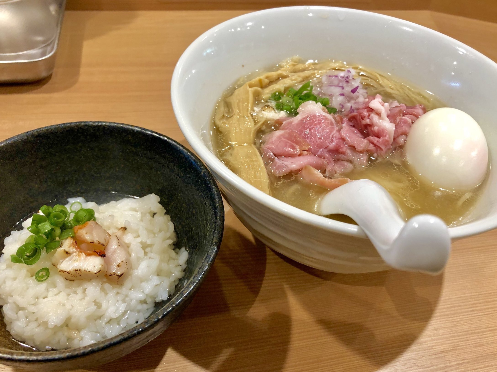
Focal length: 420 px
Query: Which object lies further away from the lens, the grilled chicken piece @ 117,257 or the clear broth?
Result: the clear broth
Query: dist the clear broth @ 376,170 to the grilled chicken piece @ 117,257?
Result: 16.0 cm
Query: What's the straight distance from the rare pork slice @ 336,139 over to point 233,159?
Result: 6.5 cm
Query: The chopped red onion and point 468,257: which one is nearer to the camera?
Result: point 468,257
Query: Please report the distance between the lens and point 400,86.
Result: 31.4 cm
